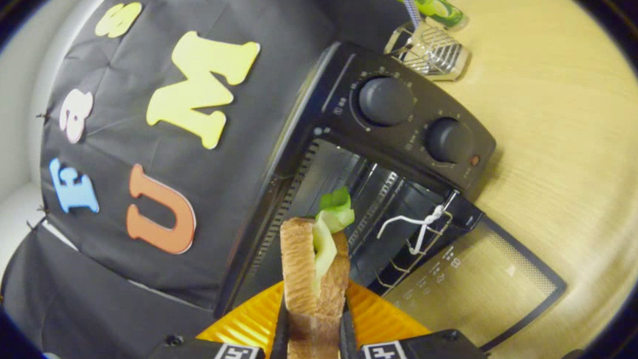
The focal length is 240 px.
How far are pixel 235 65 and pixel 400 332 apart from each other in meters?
0.682

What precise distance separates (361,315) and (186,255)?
79.3cm

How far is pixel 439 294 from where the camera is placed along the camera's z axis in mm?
192

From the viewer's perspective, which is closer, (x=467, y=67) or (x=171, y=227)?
(x=467, y=67)

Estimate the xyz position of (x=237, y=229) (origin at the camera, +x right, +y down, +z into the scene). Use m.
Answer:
(-0.241, 0.166, 0.665)

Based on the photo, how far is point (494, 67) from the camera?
8.62 inches

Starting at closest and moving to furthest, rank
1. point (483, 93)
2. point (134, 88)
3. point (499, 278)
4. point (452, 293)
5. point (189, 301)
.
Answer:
point (499, 278) < point (452, 293) < point (483, 93) < point (134, 88) < point (189, 301)

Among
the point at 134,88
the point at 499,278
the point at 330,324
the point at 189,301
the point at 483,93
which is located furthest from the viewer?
the point at 189,301

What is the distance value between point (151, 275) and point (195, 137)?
0.649 m

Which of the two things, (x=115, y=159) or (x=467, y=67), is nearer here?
(x=467, y=67)

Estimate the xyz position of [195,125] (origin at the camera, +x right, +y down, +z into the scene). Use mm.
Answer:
(-339, -175, 588)

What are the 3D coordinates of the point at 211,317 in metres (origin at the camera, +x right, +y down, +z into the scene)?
(-0.427, 0.621, 0.732)

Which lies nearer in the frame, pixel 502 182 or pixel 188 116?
pixel 502 182

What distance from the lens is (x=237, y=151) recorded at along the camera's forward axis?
0.607m

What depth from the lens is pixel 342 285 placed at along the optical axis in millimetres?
105

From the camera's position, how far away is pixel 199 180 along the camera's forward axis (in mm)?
625

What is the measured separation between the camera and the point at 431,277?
0.213m

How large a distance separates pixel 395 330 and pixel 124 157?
0.870 m

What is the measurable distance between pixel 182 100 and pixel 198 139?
0.142 metres

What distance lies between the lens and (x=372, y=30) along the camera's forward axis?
52.9 cm

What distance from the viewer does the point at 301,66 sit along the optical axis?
54.8 centimetres

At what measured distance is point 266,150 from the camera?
60.6cm

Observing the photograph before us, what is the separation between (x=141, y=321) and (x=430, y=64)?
1.226 metres
